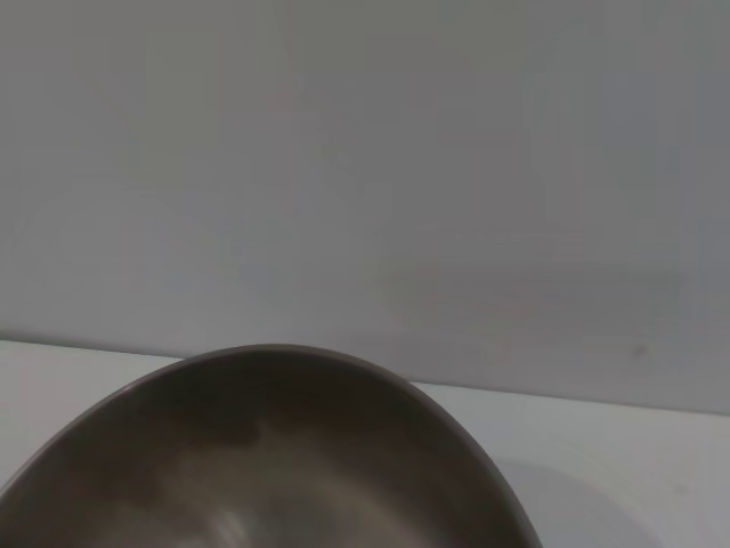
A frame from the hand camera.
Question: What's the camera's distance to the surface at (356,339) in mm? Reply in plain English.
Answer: Roughly 397mm.

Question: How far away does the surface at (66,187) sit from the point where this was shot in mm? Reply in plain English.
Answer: Close to 394mm.

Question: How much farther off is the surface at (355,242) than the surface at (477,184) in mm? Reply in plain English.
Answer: 49mm.

